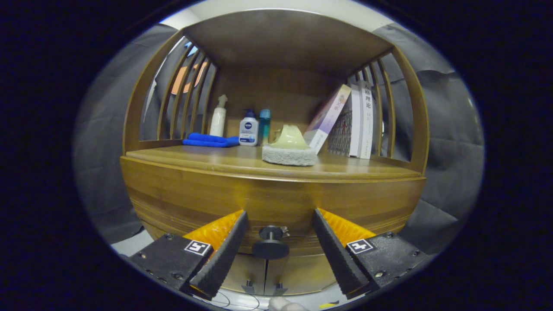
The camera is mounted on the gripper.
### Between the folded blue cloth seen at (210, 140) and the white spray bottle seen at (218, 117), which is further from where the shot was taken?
The white spray bottle.

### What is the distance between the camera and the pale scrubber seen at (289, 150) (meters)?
0.166 m.

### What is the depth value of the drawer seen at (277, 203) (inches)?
5.4 in.

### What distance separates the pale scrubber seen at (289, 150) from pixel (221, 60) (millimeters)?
502 mm.

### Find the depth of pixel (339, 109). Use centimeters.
30.9 cm.

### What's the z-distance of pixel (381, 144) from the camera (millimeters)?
284 mm.

